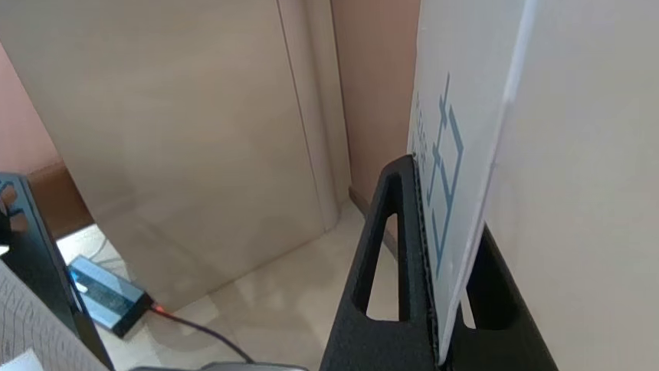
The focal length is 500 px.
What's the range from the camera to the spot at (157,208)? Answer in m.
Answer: 0.893 metres or so.
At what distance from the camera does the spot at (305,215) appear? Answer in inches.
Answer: Roughly 43.8 inches.
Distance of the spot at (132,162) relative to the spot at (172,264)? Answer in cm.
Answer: Straight line: 26.2 centimetres.
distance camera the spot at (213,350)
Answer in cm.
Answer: The depth is 105.1 centimetres.
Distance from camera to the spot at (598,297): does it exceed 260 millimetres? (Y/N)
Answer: Y.
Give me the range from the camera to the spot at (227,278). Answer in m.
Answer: Its depth is about 1.101 metres.
